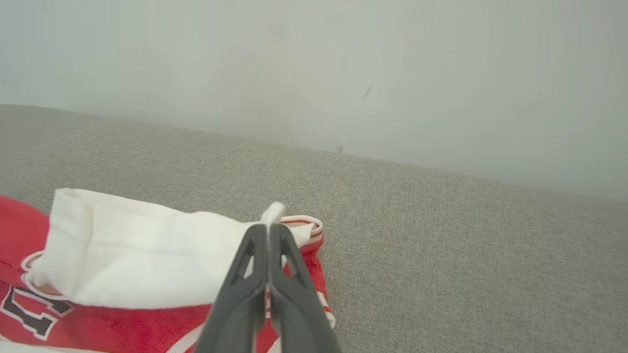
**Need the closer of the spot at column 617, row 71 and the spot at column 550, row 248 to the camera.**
The spot at column 550, row 248, by the look of it.

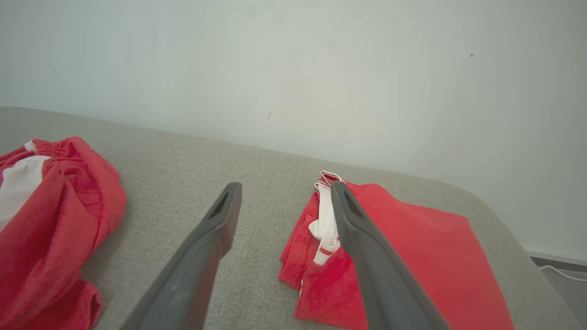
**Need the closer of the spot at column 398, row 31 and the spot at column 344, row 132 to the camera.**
The spot at column 398, row 31, by the look of it.

